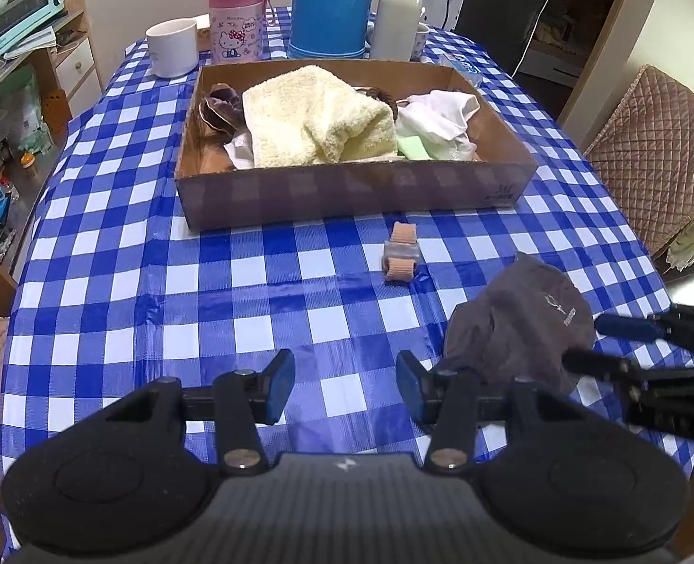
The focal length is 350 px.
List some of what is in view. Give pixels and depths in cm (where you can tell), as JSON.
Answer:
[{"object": "quilted brown cover", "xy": [663, 151]}, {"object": "mint toaster oven", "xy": [15, 4]}, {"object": "table", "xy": [120, 275], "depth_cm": 25.5}]

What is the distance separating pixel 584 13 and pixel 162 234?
4.473 m

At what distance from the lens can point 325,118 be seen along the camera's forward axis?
11.86 inches

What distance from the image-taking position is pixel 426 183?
0.973 feet

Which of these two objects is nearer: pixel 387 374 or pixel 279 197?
pixel 387 374

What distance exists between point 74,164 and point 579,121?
2.352 metres

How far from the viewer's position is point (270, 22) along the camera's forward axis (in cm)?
59.9

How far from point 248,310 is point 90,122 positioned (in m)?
0.379

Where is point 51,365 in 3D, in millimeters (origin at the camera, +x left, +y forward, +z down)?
(237, 203, 69)

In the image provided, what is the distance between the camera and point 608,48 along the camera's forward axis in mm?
1228

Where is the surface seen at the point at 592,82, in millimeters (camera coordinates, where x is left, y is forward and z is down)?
(-1448, 1442, -1155)

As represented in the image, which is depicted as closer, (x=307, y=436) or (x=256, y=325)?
(x=307, y=436)

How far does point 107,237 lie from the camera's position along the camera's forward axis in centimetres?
27.2

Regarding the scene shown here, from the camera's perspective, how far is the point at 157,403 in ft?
0.254

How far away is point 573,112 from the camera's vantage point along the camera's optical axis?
5.482 feet

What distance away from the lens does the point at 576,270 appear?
0.325m

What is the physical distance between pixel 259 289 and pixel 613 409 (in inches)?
13.34

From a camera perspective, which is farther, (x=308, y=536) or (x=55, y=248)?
(x=55, y=248)
